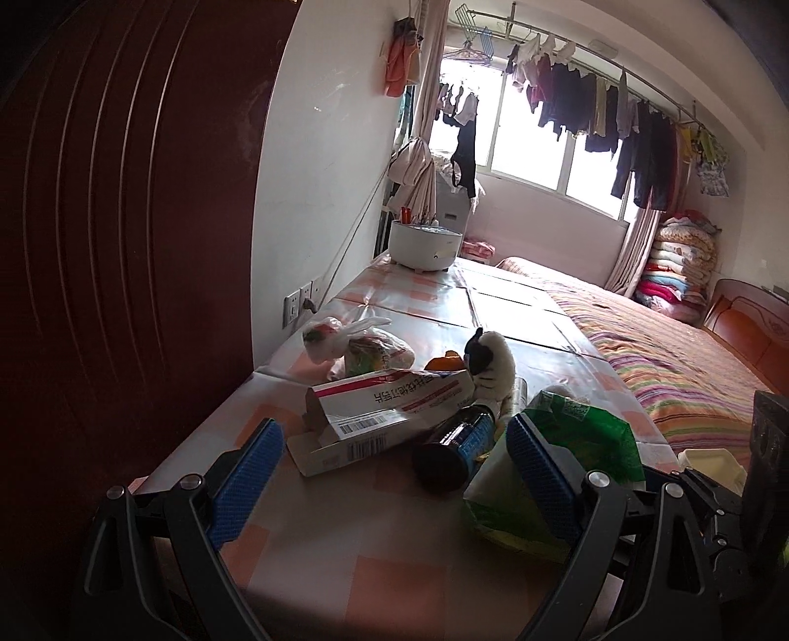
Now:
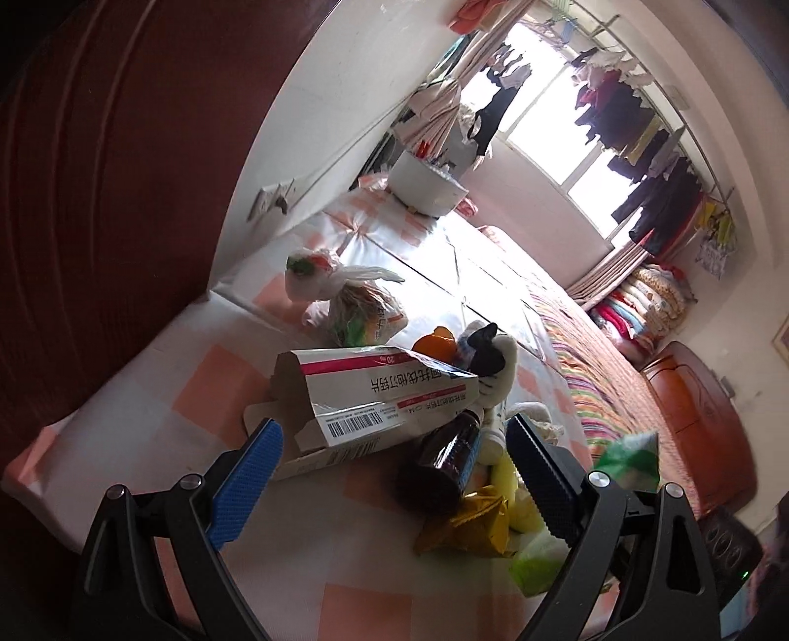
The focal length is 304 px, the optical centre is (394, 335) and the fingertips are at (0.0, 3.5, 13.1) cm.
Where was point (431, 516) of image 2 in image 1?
[457, 496]
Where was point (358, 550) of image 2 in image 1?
[387, 529]
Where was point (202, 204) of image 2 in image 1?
[229, 312]
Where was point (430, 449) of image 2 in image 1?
[436, 435]
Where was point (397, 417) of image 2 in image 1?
[401, 416]
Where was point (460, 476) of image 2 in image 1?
[459, 447]
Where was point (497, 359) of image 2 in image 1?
[486, 354]
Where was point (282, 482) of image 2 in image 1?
[315, 478]
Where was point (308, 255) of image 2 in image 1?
[315, 326]
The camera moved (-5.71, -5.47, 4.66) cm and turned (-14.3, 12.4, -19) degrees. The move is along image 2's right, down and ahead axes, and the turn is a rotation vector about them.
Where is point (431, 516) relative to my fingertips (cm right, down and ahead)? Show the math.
Match in image 1: (457, 496)
Lens distortion: significant, but it mostly cancels in the depth
Corrected for the turn = (457, 496) rotated by (14.3, -12.4, 19) degrees = (350, 409)
Parallax in y = 409 - 516 = -107 px
Pixels from centre = 409 - 335 = 74 px
Depth = (focal length * move down - pixels from centre * move ahead) / parallax = (304 * (-5.47) - 74 * 4.66) / (-107) = (-1662.88 - 344.84) / (-107) = -2007.72 / (-107) = 18.8 cm
Right of the camera ~ 2.6 cm
Down from the camera ~ 13.0 cm
Offset = (right, down, depth) - fingertips = (2.6, 13.0, 18.8) - (0.0, 3.5, 13.1) = (2.6, 9.5, 5.7) cm
If I closed now, would that point be between the fingertips? no
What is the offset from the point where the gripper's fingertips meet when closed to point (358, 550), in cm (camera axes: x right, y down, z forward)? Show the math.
Match in image 1: (387, 529)
Lens distortion: too large to triangulate
Estimated depth ~ 14.2 cm
Right of the camera ~ -2.1 cm
Down from the camera ~ 12.4 cm
Offset = (right, down, depth) - fingertips = (-2.1, 12.4, 14.2) - (0.0, 3.5, 13.1) = (-2.1, 8.9, 1.1) cm
If I closed now, would that point be between the fingertips? no
